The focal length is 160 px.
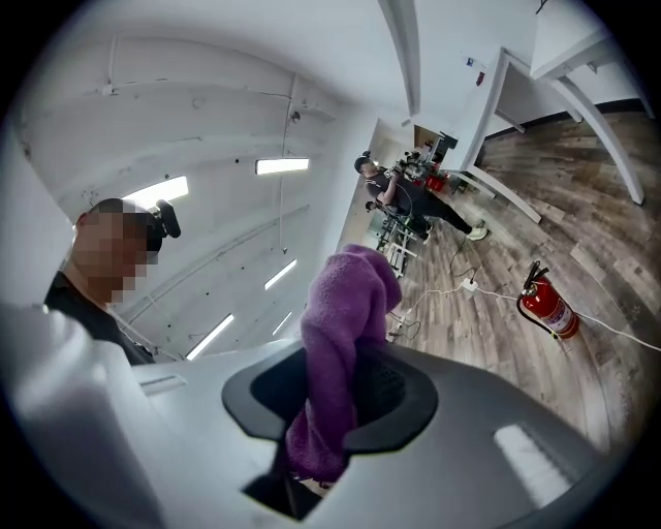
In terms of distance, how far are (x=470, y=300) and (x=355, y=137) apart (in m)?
3.82

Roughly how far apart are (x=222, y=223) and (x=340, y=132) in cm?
327.3

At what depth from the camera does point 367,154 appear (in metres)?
1.64

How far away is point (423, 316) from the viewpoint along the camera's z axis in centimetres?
190.6

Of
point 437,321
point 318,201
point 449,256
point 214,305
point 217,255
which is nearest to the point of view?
point 437,321

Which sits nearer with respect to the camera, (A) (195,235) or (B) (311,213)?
(A) (195,235)

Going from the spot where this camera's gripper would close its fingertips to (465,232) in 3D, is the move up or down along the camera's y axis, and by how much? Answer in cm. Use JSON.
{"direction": "up", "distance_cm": 38.9}

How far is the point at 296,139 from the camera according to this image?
263.1 centimetres

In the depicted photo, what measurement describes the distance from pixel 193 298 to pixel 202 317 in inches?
28.16

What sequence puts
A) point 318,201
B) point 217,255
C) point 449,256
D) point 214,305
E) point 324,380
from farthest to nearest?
point 318,201 → point 214,305 → point 217,255 → point 449,256 → point 324,380

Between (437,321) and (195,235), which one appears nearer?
(437,321)

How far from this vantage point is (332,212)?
4426 mm

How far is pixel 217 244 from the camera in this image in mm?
2482

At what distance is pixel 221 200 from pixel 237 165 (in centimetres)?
62.5

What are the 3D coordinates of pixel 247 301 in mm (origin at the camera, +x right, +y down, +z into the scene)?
(-2593, 1240, 4359)

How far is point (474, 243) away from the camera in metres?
1.46

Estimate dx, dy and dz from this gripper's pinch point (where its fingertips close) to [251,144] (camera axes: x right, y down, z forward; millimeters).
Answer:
(-1298, -1928, 1914)

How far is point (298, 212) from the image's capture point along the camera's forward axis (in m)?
4.37

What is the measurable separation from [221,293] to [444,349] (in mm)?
4277

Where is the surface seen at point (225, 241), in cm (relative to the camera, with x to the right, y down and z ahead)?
(-202.6, -36.5, 263.1)

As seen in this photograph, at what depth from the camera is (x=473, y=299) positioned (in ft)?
3.67

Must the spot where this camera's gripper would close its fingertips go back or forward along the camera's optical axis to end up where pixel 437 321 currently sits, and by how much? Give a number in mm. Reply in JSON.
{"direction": "forward", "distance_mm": 1423}

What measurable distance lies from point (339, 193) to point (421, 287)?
3.06 meters

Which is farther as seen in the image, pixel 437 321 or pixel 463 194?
pixel 463 194

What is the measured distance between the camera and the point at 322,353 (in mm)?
76

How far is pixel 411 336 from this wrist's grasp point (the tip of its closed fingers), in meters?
2.36

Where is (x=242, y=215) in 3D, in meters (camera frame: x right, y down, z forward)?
(-1.738, -0.868, 2.718)
